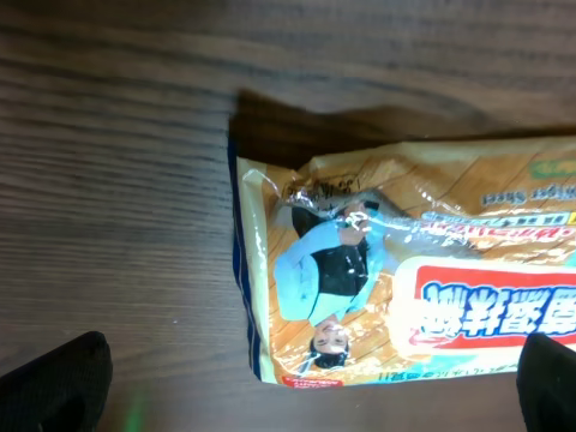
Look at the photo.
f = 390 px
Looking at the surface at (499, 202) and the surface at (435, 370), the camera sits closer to the surface at (499, 202).
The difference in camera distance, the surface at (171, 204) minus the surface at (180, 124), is 22mm.
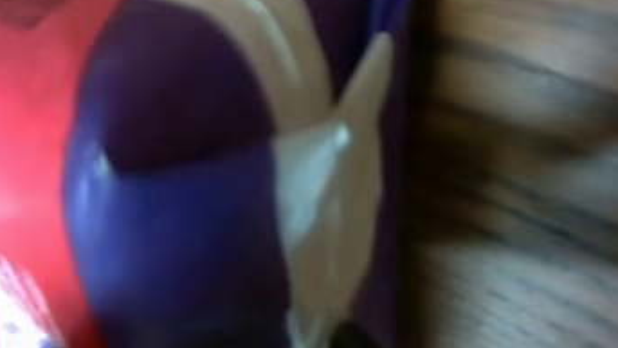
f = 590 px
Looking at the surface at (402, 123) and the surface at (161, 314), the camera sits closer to the surface at (161, 314).
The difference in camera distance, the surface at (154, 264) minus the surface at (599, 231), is -20mm.
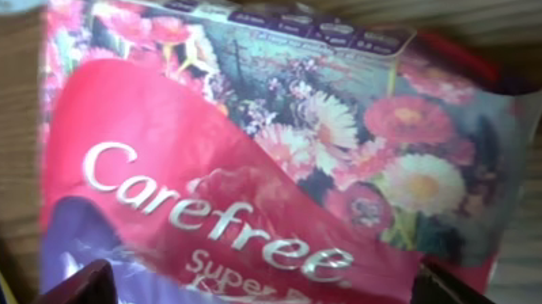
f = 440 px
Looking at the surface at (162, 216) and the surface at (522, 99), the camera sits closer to the surface at (522, 99).
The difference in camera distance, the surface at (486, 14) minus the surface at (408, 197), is 28mm.
